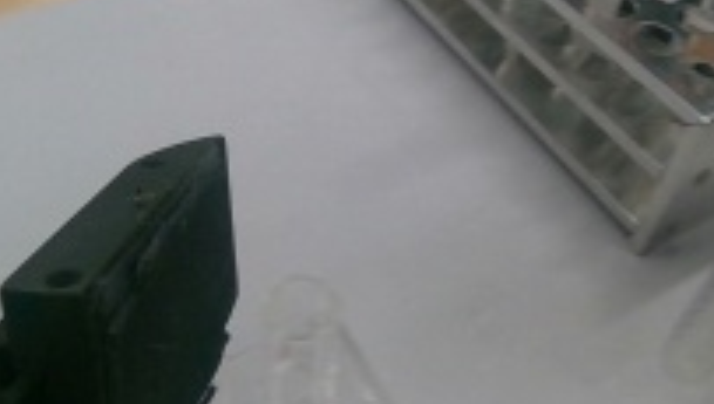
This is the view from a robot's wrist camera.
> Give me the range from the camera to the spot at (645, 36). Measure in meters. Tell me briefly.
The camera sees the spot at (645, 36) at a depth of 0.264 meters.
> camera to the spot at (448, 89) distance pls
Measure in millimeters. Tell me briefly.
Seen from the camera, the spot at (448, 89) lies at a depth of 348 millimeters.
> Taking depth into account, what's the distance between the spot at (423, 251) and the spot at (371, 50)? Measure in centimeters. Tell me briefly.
Between the spot at (423, 251) and the spot at (371, 50), the distance is 12.1 centimeters.
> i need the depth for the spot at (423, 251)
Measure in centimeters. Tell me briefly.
The z-distance from the camera to the spot at (423, 251) is 28.8 centimeters.
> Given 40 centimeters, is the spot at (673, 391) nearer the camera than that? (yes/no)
Yes.
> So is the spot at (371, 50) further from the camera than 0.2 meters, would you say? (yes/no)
Yes.
